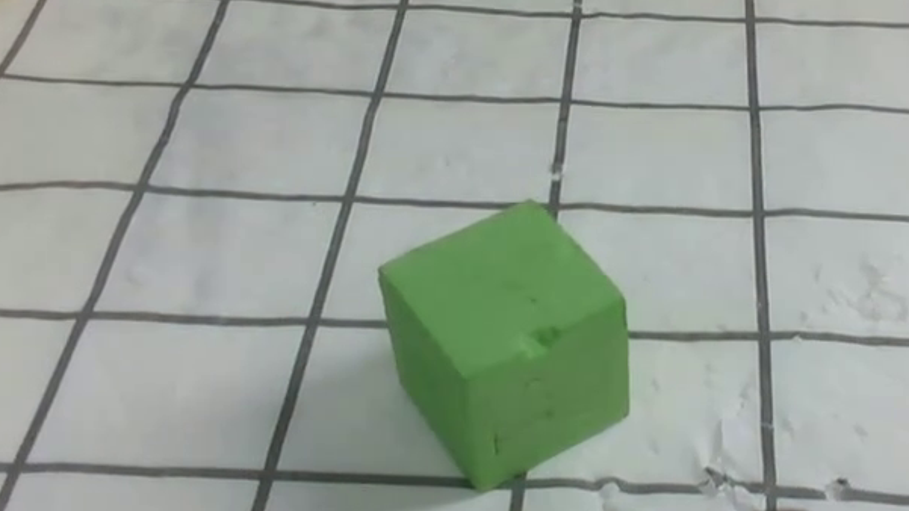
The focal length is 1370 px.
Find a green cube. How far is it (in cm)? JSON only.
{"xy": [499, 297], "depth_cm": 25.2}
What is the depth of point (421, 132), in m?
0.344
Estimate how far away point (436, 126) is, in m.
0.345
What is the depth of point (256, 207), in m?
0.323
